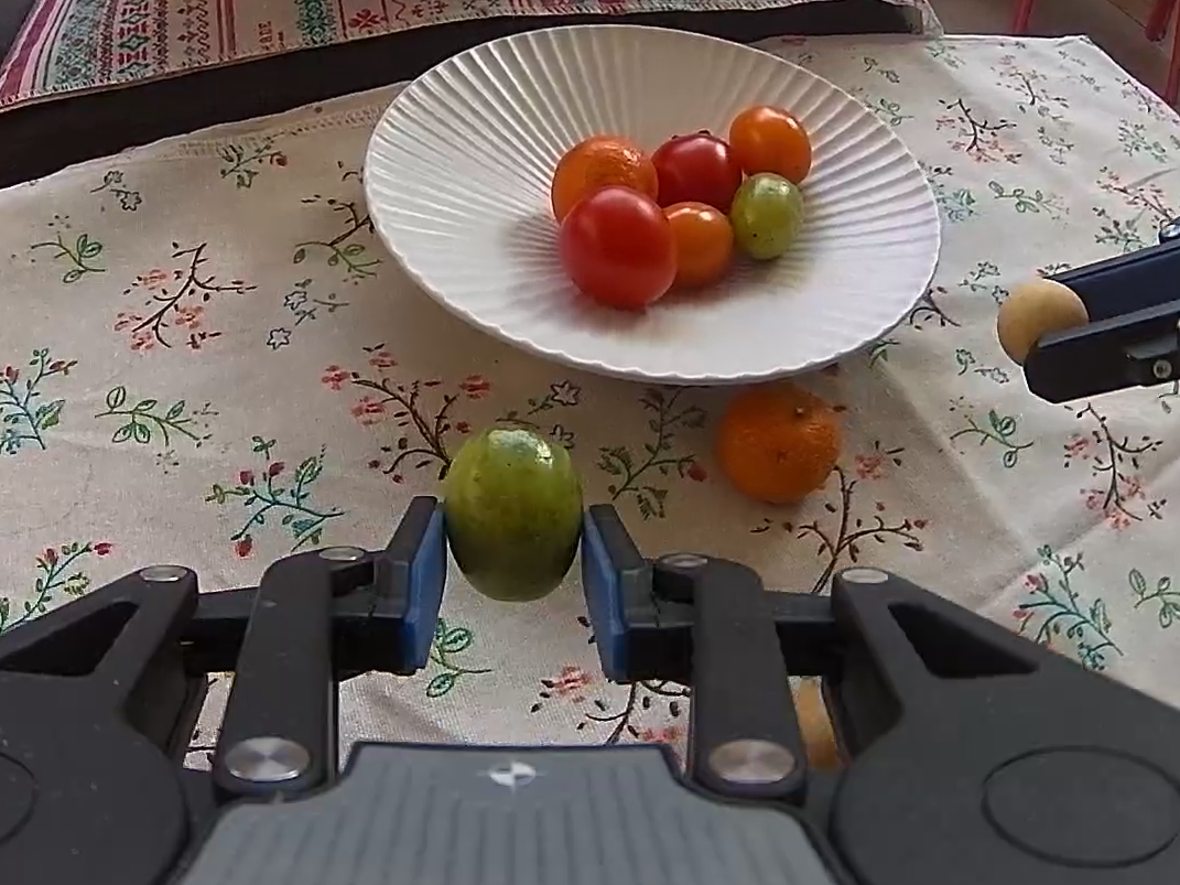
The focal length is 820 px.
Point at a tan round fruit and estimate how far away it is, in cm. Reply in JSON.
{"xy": [1038, 320], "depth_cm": 18.3}
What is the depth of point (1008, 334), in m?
0.189
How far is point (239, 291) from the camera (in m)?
0.306
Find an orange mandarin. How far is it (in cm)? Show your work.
Location: (779, 441)
Edge pixels: (742, 493), (809, 391)
Span in the image = √((809 − 742)² + (493 − 391)²) = 122 px
Physical span ≈ 3.6 cm
Distance from the camera = focal length × physical span / span in the image = 820 × 3.6 / 122 = 24.2 cm
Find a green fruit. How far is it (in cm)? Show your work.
Location: (515, 510)
Edge pixels: (498, 426), (532, 599)
Span in the image = √((532 − 498)² + (599 − 426)²) = 176 px
Physical span ≈ 3.3 cm
Distance from the camera = focal length × physical span / span in the image = 820 × 3.3 / 176 = 15.4 cm
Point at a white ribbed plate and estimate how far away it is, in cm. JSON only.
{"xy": [459, 108], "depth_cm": 32.8}
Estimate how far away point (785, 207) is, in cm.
28.4
